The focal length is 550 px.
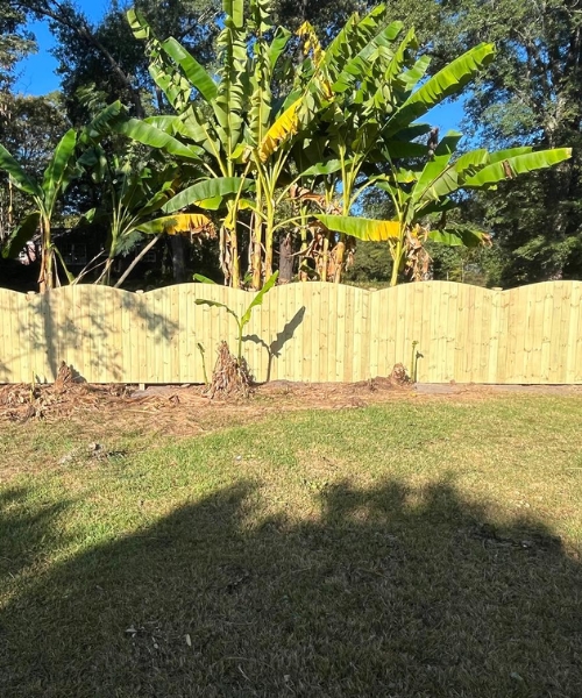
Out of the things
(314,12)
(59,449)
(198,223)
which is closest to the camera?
(59,449)

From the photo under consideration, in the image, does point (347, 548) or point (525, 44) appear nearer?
point (347, 548)

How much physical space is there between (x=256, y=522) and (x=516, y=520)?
179cm

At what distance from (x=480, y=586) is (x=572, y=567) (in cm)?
62

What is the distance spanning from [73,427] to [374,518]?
4.09 metres

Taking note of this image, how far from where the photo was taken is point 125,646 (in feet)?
8.10

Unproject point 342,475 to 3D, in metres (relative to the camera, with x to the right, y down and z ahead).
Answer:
(0.44, 1.07, 4.65)

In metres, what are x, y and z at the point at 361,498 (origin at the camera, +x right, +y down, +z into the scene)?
(0.53, 1.13, 4.14)

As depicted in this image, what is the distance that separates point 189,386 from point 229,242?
3.08 meters

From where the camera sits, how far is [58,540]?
3482 mm

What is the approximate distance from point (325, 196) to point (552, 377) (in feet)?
17.6

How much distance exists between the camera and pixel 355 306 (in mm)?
8883

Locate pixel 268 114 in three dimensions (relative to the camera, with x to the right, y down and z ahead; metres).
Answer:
(-0.38, -3.93, 9.17)

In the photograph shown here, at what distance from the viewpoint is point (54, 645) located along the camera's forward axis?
247 cm

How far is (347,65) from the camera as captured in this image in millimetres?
8789

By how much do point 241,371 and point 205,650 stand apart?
5.79 meters

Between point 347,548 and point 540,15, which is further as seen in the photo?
point 540,15

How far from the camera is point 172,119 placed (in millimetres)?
10281

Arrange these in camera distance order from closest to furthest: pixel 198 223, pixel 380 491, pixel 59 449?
pixel 380 491 → pixel 59 449 → pixel 198 223

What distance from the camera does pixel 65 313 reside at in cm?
856

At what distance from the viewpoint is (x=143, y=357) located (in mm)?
8719

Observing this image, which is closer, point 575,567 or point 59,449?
point 575,567

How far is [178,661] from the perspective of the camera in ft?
7.82
